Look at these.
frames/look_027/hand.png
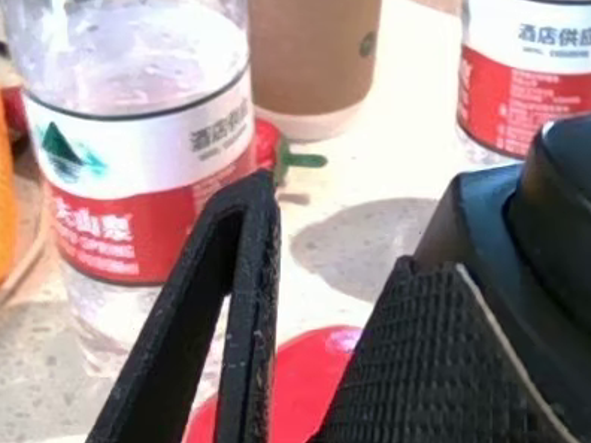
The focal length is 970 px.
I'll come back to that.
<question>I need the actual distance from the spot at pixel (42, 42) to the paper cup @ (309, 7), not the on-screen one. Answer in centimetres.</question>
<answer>18.0</answer>
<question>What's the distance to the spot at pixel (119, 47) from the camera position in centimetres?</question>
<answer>23.8</answer>
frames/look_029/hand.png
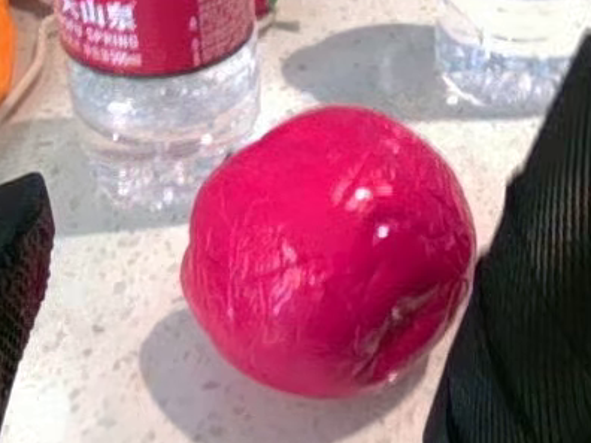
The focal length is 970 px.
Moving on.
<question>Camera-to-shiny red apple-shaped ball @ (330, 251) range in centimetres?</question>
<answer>23.8</answer>
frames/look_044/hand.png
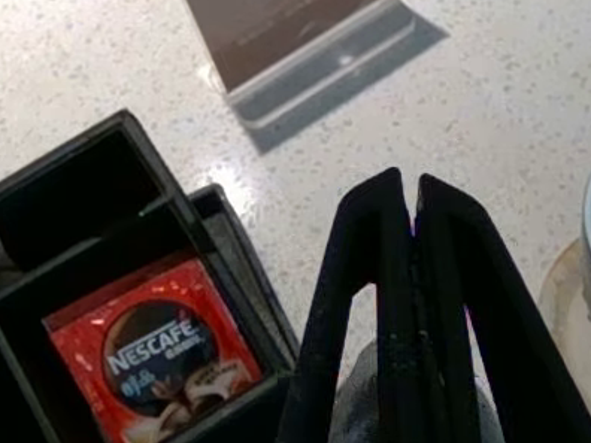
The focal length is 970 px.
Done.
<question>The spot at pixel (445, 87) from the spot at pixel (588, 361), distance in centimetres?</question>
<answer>15.1</answer>
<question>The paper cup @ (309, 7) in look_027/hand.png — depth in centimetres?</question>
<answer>40.1</answer>
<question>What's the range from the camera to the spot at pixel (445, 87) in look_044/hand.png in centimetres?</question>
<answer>46.0</answer>
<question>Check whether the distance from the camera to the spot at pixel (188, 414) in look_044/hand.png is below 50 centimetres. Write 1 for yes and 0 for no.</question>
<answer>1</answer>
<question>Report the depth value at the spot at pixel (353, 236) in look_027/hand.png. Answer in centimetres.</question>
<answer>39.5</answer>
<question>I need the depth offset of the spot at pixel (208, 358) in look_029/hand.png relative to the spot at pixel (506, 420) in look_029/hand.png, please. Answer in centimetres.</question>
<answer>17.1</answer>
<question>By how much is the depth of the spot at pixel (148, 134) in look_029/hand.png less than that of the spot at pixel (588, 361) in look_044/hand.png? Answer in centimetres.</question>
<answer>6.6</answer>
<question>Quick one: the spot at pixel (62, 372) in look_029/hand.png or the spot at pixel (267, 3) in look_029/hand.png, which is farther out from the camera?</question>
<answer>spot at pixel (267, 3) in look_029/hand.png</answer>
